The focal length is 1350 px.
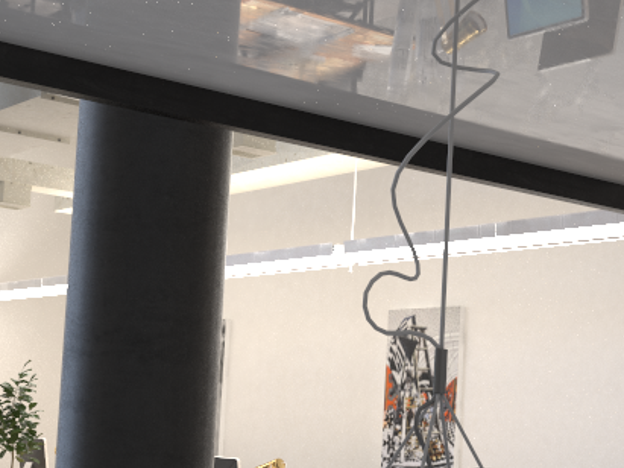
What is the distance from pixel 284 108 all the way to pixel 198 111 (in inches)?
11.2

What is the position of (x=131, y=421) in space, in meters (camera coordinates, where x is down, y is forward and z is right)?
(0.59, 4.19, -0.57)

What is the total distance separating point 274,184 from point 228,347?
2.51 m

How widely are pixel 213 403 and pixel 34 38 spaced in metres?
1.66

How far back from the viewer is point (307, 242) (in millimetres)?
10805

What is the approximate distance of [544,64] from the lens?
10.4ft

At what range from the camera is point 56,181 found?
9.97m

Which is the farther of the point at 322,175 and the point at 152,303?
the point at 322,175

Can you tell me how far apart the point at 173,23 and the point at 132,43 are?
0.20 metres

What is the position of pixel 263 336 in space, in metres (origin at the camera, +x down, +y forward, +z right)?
(0.85, 11.09, -0.40)

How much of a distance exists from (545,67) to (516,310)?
590 centimetres

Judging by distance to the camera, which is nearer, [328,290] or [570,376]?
[570,376]

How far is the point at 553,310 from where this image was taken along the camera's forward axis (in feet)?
28.6

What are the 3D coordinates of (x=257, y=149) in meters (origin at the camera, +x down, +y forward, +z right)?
(-0.46, 7.45, -0.30)

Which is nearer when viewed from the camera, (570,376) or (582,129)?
(582,129)

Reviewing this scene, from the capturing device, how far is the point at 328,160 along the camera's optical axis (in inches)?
333

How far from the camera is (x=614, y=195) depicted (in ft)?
14.8

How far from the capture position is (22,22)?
2991mm

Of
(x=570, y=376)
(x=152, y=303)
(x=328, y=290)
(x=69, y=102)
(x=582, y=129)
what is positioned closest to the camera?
(x=582, y=129)

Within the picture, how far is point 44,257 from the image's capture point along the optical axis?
12431mm

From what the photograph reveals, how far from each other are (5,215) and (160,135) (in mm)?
8222

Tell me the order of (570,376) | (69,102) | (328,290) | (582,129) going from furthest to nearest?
1. (328,290)
2. (570,376)
3. (69,102)
4. (582,129)

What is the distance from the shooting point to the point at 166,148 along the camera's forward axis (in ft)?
14.2
